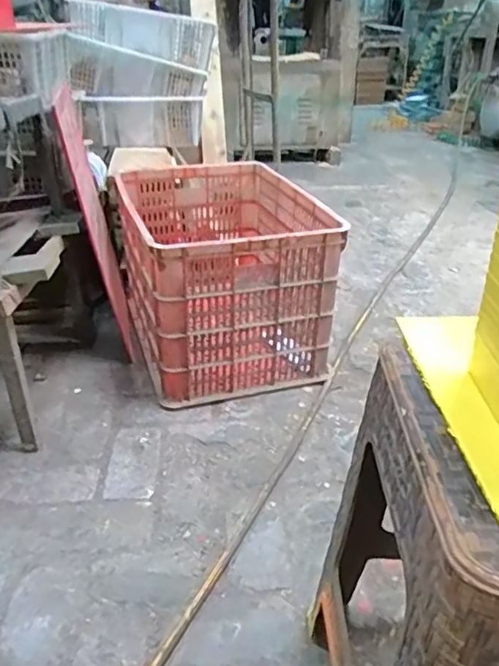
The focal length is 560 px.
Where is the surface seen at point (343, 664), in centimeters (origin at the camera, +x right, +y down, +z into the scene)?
(9.8, 34.6, 58.5)

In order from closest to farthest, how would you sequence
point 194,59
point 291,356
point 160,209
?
point 291,356, point 160,209, point 194,59

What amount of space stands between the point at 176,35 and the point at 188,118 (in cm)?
26.3

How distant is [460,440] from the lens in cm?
40.7

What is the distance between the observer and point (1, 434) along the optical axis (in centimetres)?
116.4

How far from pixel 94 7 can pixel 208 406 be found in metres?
1.43

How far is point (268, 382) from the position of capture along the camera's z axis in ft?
4.30

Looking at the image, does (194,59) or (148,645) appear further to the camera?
(194,59)

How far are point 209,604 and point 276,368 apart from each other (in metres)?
0.58

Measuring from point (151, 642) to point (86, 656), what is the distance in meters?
0.09

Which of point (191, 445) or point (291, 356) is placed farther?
point (291, 356)

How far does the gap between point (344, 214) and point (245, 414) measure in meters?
1.58

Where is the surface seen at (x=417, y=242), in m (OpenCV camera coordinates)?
(0.670, -0.361, 2.224)

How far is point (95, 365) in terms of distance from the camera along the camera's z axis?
138.7 cm

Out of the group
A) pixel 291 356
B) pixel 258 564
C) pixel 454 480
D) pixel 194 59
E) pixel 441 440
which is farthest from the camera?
pixel 194 59

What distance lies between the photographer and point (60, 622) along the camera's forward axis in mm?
794

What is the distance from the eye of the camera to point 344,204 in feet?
8.75

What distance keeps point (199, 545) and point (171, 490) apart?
13.6 centimetres

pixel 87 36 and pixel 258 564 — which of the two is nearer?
pixel 258 564

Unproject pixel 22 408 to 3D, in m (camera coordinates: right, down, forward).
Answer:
(-0.432, 0.144, 1.071)

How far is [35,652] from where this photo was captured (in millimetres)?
757

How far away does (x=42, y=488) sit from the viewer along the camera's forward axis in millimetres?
1033

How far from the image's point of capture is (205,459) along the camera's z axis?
3.622 feet
